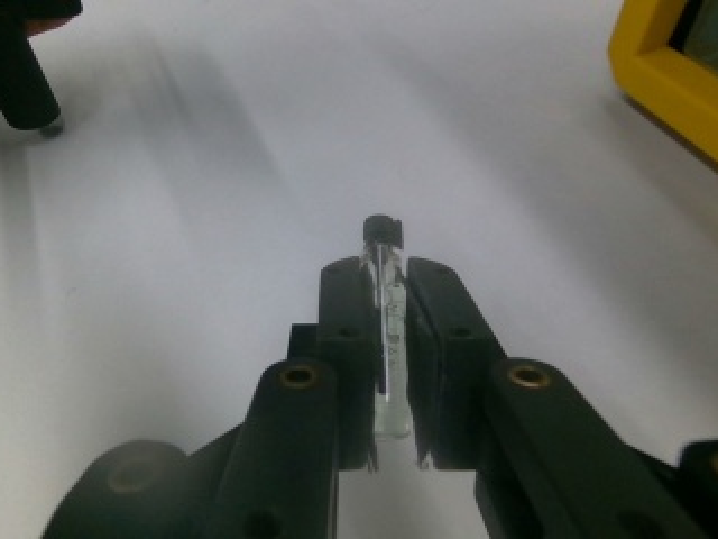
From where the camera stands, is the spot at column 488, row 457 or the spot at column 160, row 266 closer? Answer: Should be the spot at column 488, row 457.
Find which of the spot at column 557, row 180 and the spot at column 30, row 351 lies farther from the camera. Answer: The spot at column 557, row 180 lies farther out.
Between the spot at column 488, row 457 and the spot at column 7, row 342, how far is it? Round it. Answer: I'd say 18 centimeters.
From where this photo was taken, how far away is the spot at column 108, row 241? Round it. Answer: About 20 centimeters from the camera.
Estimate depth: the spot at column 45, row 201. Round it. Answer: The spot at column 45, row 201 sits about 21 centimeters away.
is the spot at column 7, row 342 closer than 10 centimeters to the camera
Write 1 for yes and 0 for no. Answer: 0
